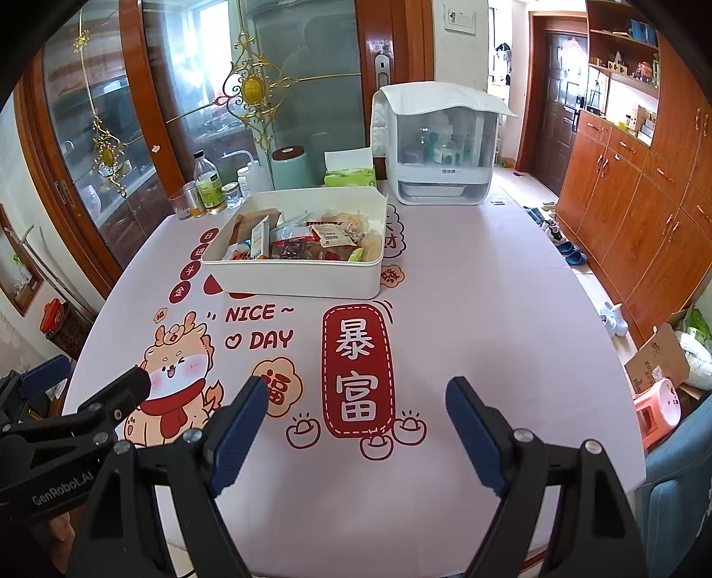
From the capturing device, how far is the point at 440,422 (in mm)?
309

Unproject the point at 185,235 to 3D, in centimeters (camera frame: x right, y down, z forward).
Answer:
(-49.3, -20.4, 65.1)

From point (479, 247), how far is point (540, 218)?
187.1cm

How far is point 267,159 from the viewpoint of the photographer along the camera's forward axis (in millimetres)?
699

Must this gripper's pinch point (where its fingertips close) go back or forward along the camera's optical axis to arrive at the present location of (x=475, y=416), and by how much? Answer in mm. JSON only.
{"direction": "back", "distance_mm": 41}

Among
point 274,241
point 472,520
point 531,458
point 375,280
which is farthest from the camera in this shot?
point 274,241

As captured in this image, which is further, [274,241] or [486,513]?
[274,241]

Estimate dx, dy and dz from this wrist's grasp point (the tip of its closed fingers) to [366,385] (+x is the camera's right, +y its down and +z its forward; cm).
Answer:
(1.2, 6.8, 22.1)

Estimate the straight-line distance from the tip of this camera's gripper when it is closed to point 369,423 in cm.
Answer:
21.8

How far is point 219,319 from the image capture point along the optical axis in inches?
17.35

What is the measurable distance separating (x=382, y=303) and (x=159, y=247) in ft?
2.202

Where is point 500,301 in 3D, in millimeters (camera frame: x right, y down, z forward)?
(248, -8, 424)

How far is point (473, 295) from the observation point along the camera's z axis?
0.438 metres

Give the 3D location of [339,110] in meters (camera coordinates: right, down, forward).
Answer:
(-0.049, -0.540, 0.607)

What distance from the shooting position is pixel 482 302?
42.6 cm

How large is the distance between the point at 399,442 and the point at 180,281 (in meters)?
0.547

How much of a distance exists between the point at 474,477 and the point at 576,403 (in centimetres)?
20.2

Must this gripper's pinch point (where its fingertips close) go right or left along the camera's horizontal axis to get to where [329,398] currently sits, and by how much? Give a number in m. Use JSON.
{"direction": "left", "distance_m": 0.038}

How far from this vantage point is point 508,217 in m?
0.591

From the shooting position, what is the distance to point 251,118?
0.593 meters

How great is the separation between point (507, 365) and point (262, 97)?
2.733ft

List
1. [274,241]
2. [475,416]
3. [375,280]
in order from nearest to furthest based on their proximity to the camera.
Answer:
1. [475,416]
2. [375,280]
3. [274,241]

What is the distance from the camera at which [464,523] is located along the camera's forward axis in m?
0.221

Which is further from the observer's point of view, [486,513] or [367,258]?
[367,258]

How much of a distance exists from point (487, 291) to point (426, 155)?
1.094ft

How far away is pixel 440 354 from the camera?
1.220ft

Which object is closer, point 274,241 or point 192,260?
point 274,241
